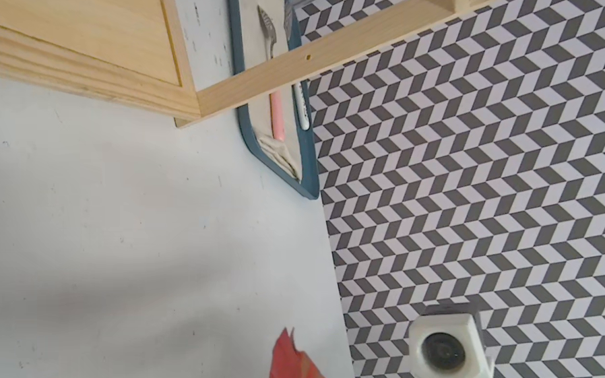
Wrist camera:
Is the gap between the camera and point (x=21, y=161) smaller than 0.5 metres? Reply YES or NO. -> YES
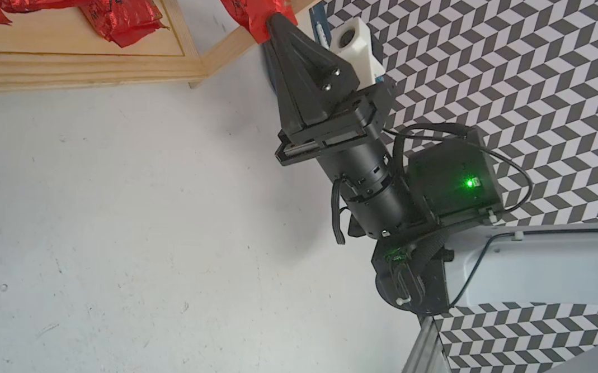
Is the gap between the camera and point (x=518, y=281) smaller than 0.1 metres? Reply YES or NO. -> NO
